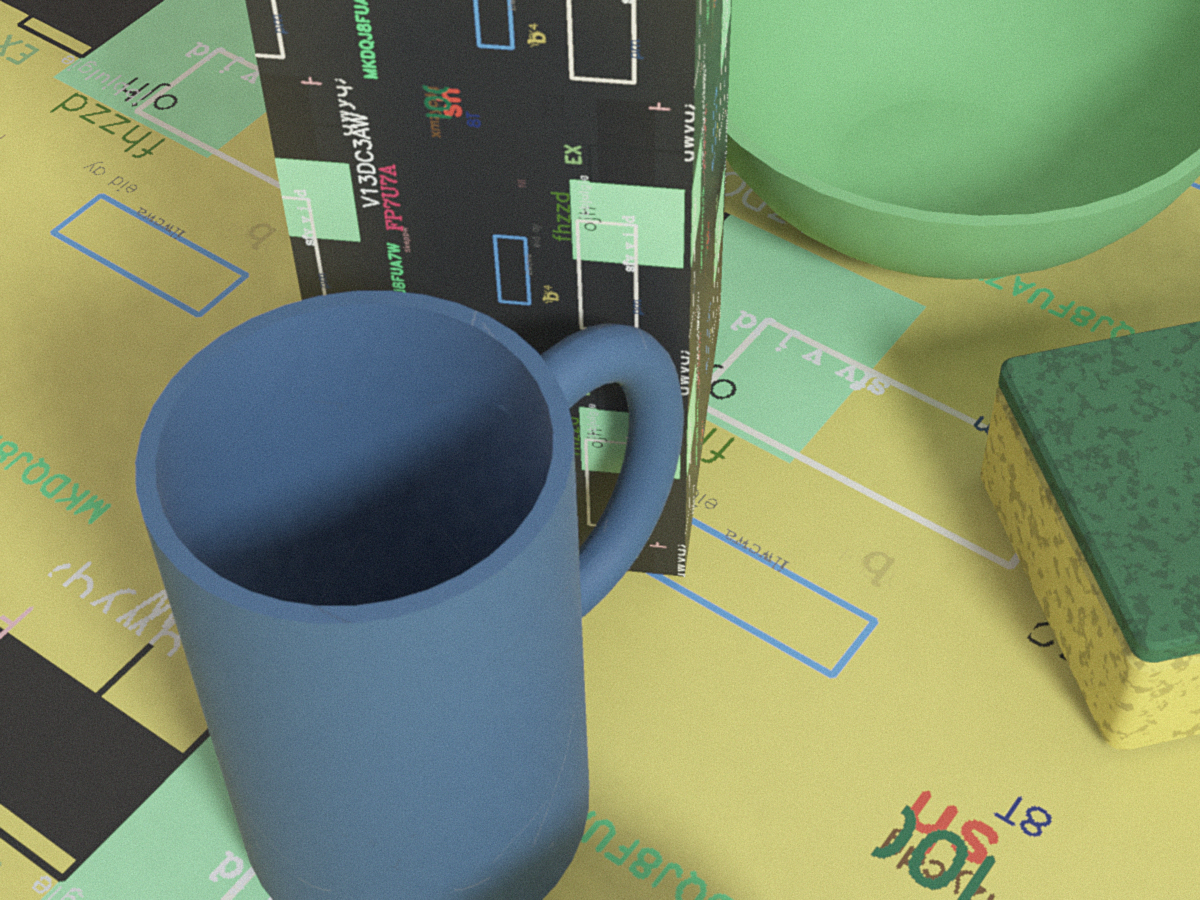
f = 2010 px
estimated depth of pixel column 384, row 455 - 34.7 cm
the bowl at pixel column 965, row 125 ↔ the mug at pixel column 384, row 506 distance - 20.5 cm
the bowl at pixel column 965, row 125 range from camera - 49.1 cm
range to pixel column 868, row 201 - 41.4 cm
